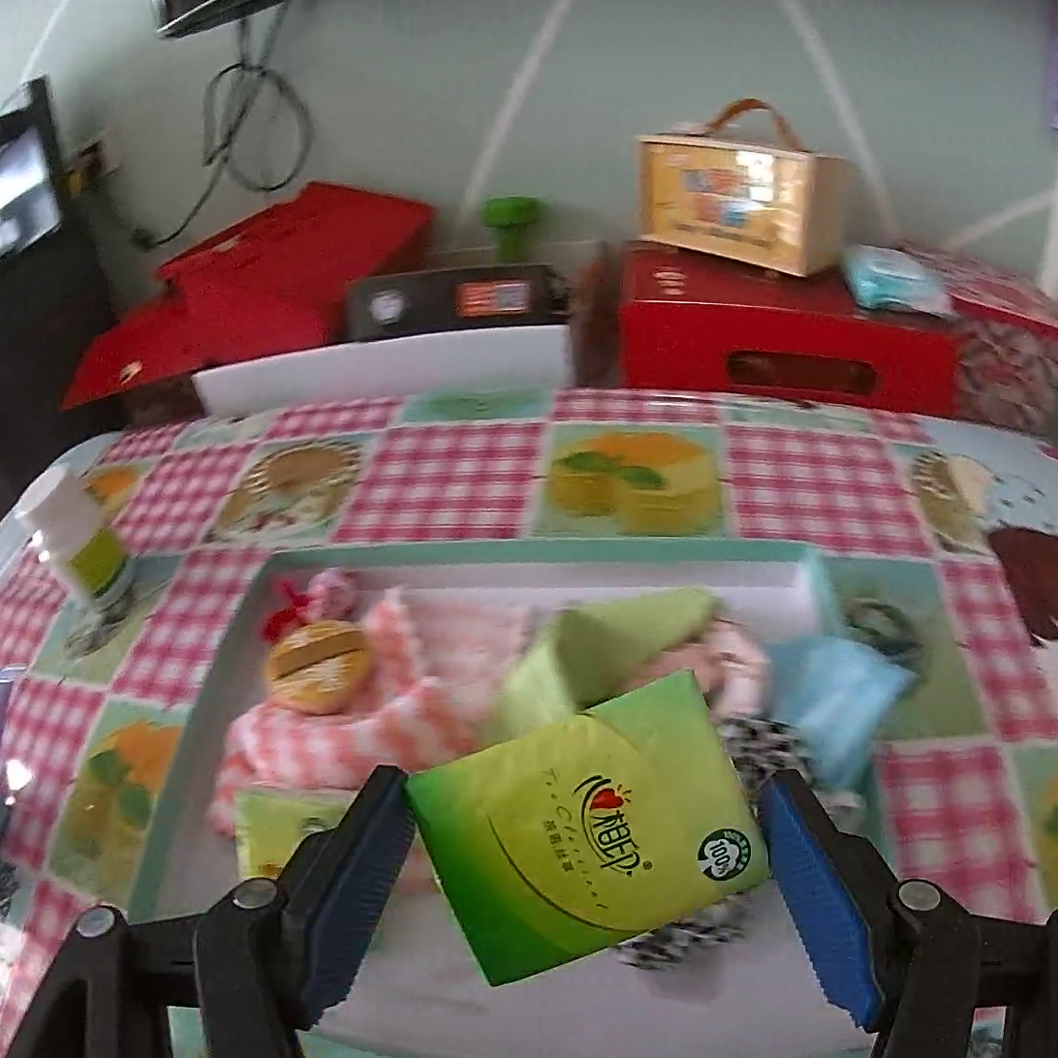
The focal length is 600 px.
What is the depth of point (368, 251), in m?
0.512
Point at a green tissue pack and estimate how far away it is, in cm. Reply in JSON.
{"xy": [577, 835], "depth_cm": 10.7}
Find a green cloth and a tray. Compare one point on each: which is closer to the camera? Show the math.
Green cloth: pixel (588, 647), depth ≈ 23.9 cm
Tray: pixel (744, 1010), depth ≈ 17.1 cm
Comparison: 17.1 < 23.9
Closer: tray
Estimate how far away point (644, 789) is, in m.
0.110
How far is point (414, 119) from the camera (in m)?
0.532
